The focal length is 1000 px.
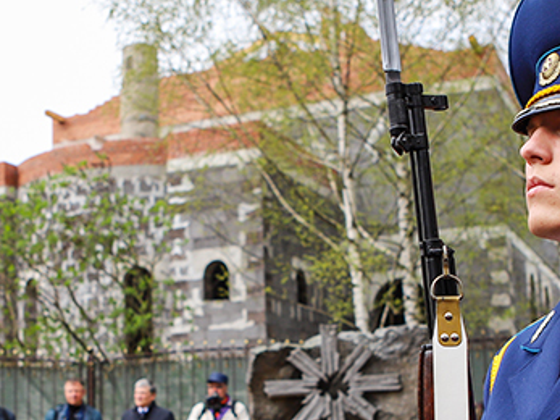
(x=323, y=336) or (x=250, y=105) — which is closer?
(x=323, y=336)

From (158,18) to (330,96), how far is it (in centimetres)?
289

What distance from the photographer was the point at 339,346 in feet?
26.6

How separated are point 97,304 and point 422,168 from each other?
704 inches

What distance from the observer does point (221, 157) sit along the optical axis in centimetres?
2184

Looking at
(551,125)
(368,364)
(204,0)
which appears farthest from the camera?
(204,0)

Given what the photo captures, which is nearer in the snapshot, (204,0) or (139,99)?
(204,0)

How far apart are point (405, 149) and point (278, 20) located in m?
13.5

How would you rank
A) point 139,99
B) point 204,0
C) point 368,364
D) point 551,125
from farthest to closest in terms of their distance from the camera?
point 139,99 > point 204,0 > point 368,364 > point 551,125

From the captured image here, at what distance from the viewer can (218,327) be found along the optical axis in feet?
75.0

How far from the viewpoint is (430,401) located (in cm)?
162

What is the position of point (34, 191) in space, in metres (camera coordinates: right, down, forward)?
(-4.61, -0.34, 18.82)

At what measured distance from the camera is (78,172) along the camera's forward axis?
812 inches

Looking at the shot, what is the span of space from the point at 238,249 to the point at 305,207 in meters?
4.72

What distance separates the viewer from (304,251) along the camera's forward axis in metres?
24.4

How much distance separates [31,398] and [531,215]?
49.9 feet

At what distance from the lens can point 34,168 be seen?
2637 centimetres

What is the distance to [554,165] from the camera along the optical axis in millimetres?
1671

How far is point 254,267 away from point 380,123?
7.20 m

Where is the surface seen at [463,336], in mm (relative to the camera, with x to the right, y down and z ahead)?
(297, 205, 1598)

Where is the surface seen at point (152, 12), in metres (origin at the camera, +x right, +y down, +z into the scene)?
(-1.93, -2.98, 15.41)

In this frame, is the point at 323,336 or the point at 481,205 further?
the point at 481,205

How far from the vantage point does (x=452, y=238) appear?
59.1 ft
